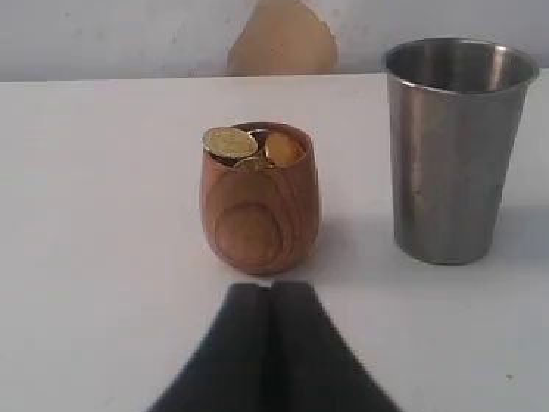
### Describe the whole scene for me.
A small rounded wooden cup filled with gold-coloured coins stands on a white surface, with a taller metal cup to its right. Behind them is a pale wall with a tan patch near the top of the view. The dark tips of the gripper show at the bottom of the photo.

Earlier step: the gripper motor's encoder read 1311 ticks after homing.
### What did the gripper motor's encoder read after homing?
1311 ticks

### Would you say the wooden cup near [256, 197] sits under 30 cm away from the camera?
No.

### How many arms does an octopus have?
Eight arms

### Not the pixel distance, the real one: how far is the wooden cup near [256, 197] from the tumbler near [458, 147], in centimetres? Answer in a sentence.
They're about 11.7 cm apart.

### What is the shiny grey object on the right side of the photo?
It is an empty-looking metal cup that widens towards the top.

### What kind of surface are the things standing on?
They are standing on a plain white, flat surface.

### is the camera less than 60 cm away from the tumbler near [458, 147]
Yes.

